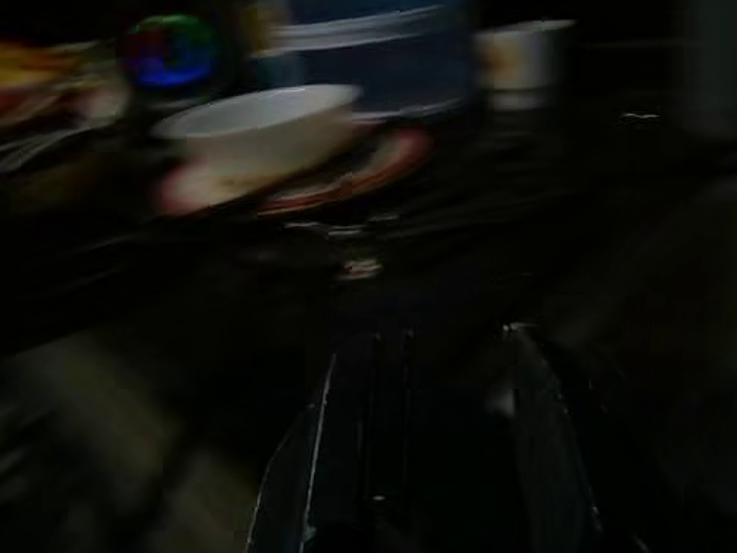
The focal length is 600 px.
(1) How much extra distance from the camera does the spot at (148,98) have compared with the spot at (640,302)?
Options: 55.2cm | 101.9cm | 188.0cm | 29.9cm
Solution: 29.9cm
(2) How far into the scene is the spot at (379,210), counting from the camera?
Options: 19.8cm | 90.2cm | 42.3cm | 9.3cm
Solution: 42.3cm
(3) Camera-to-spot at (567,497) range?
Options: 4.9cm | 7.1cm
Solution: 7.1cm
(4) Which has the larger distance to the camera, the spot at (321,453) or the spot at (490,198)?
Options: the spot at (321,453) | the spot at (490,198)
Solution: the spot at (490,198)
(5) From the camera's point of view, is the spot at (680,237) more than 27cm away?
Options: No | Yes
Solution: Yes
(6) How far from the spot at (567,497) is the spot at (148,98)?
Options: 130.1cm | 70.2cm
Solution: 70.2cm
